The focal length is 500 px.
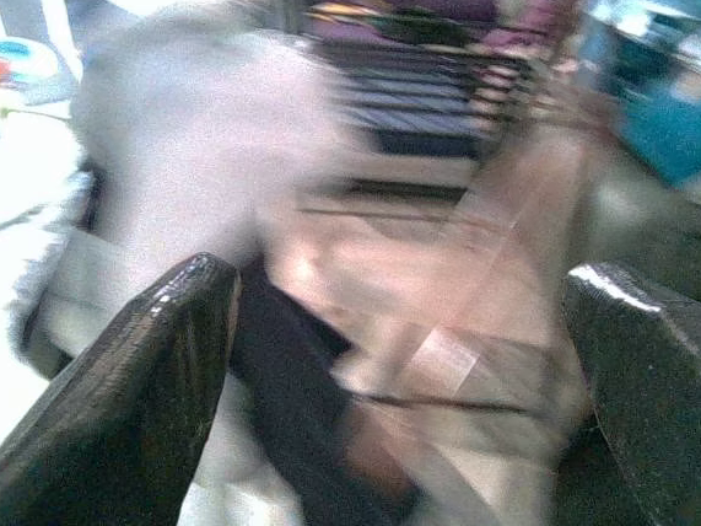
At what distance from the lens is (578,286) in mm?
95

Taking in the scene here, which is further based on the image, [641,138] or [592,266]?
[641,138]

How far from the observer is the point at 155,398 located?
66 millimetres

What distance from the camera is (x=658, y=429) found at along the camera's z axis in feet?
0.23

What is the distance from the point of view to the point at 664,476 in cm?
7.1

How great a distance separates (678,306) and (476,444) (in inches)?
36.83

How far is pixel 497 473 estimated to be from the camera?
88.8cm

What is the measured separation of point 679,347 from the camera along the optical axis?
67 millimetres

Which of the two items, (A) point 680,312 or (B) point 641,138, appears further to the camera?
(B) point 641,138

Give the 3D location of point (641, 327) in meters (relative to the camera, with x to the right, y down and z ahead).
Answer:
(0.044, 0.010, 0.074)

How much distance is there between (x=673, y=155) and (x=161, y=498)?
103.0 cm

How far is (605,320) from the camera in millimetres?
84

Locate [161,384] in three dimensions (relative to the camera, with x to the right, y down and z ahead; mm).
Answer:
(-25, 16, 68)

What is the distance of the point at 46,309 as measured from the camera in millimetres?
260

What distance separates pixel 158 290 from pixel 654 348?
75 millimetres

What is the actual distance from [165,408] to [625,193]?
1.00 m

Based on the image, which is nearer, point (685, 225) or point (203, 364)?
point (203, 364)

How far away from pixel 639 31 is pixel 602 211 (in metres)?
0.37

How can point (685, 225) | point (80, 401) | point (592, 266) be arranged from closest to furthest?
point (80, 401) < point (592, 266) < point (685, 225)

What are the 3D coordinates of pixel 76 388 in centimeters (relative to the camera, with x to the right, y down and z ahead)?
(-3.3, 1.5, 6.2)

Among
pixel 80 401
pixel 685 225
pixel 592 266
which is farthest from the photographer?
pixel 685 225

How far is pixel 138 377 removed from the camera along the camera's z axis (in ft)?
0.21

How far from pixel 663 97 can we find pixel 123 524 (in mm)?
1077
